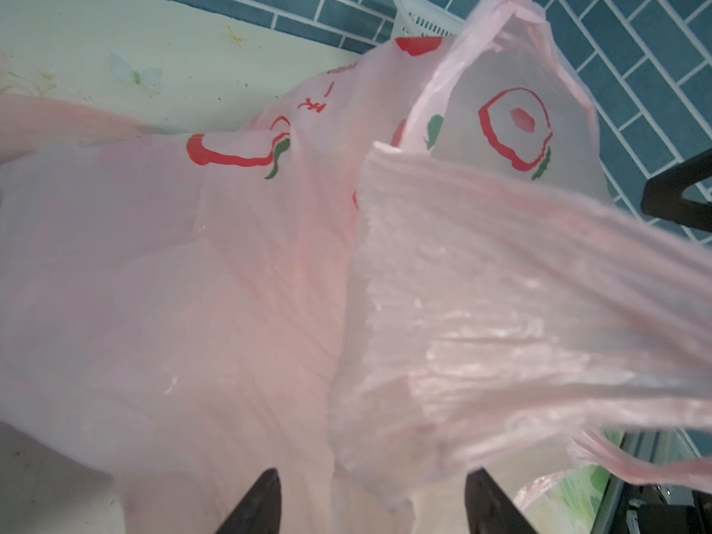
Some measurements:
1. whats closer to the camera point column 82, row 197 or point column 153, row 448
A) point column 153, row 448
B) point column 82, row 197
A) point column 153, row 448
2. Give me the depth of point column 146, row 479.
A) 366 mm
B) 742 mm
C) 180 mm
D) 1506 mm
C) 180 mm
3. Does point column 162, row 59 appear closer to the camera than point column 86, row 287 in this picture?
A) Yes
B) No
B) No
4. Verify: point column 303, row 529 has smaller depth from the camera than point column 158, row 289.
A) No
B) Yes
B) Yes
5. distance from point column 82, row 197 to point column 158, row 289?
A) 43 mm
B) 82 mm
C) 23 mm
B) 82 mm
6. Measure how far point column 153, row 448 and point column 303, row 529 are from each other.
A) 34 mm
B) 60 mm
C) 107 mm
C) 107 mm
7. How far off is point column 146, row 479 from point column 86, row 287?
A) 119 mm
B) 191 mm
A) 119 mm
